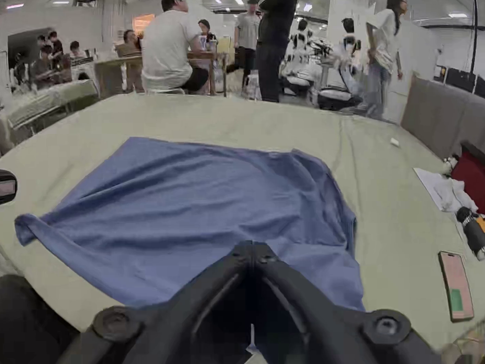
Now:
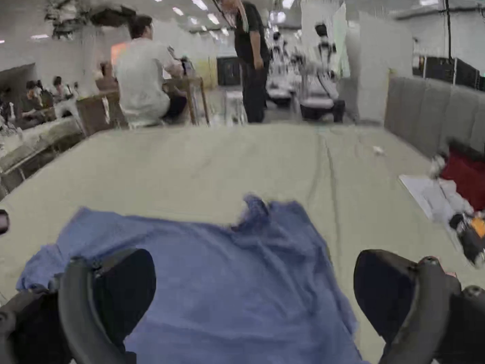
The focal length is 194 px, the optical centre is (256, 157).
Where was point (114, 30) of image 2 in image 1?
[137, 2]
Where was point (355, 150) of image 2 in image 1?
[373, 138]
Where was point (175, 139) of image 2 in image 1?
[202, 103]
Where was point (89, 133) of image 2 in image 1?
[104, 96]
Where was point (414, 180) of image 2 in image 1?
[427, 173]
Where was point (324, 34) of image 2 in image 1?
[350, 30]
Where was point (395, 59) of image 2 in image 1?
[417, 65]
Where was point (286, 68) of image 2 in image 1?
[307, 57]
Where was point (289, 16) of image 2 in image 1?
[316, 8]
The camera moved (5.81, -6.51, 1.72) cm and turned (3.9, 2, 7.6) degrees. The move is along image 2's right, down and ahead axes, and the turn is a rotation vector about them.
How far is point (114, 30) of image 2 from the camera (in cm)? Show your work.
Same point in image 1: (137, 2)
Lens distortion: too large to triangulate
Depth ≈ 500.6 cm
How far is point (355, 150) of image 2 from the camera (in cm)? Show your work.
Same point in image 1: (373, 138)
Lens distortion: too large to triangulate
Depth ≈ 77.0 cm
